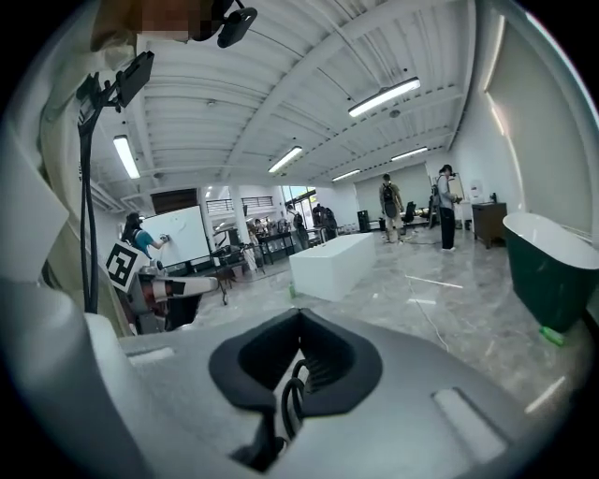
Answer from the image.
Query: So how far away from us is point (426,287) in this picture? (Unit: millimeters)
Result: 1233 millimeters
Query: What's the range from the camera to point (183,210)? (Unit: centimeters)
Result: 193.7 centimeters
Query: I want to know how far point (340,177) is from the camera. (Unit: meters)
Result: 4.876 meters
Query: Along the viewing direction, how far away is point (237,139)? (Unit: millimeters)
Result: 2293 millimeters
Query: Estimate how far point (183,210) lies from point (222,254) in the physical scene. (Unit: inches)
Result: 44.1 inches
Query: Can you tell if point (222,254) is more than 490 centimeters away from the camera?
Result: No
